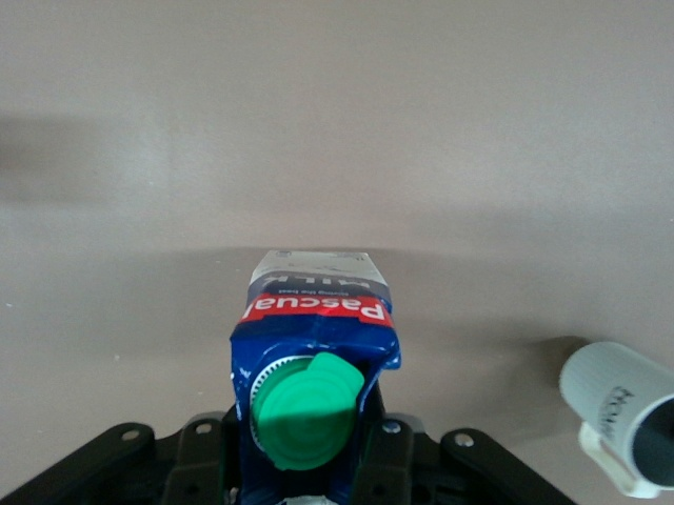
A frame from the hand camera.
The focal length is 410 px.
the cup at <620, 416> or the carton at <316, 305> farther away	The cup.
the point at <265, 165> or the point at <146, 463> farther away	The point at <265, 165>.
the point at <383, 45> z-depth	355 mm.
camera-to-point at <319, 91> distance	357 mm.
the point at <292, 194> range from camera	368 mm.
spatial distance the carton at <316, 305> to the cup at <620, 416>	307 mm.
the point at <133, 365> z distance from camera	381 mm.
